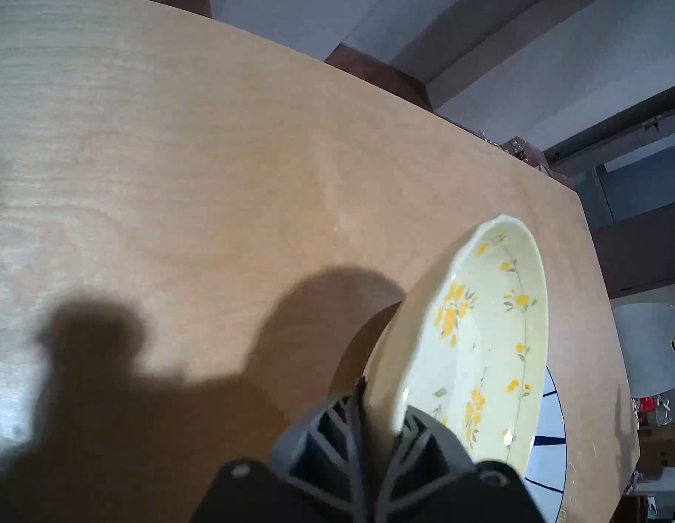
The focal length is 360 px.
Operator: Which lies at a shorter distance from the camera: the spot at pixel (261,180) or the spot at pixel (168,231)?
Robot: Closer: the spot at pixel (168,231)
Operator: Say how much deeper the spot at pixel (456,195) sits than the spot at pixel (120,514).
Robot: 25.4 centimetres farther.
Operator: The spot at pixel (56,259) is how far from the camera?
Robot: Somewhere near 15.7 centimetres.
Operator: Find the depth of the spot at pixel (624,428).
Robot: It's roughly 56.8 centimetres from the lens.
